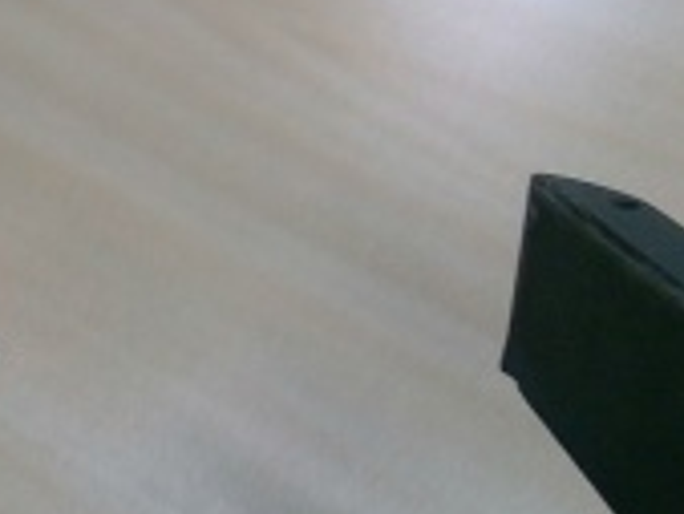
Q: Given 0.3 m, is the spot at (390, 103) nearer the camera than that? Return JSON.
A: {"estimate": true}
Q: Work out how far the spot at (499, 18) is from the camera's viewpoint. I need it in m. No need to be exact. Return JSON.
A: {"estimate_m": 0.23}
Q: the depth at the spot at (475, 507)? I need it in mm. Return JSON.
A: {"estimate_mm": 163}
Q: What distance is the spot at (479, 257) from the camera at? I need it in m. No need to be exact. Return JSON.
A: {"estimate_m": 0.19}
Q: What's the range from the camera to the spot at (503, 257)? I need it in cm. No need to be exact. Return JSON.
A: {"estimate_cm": 19}
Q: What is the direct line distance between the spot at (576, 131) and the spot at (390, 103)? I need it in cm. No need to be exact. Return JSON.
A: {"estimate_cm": 4}
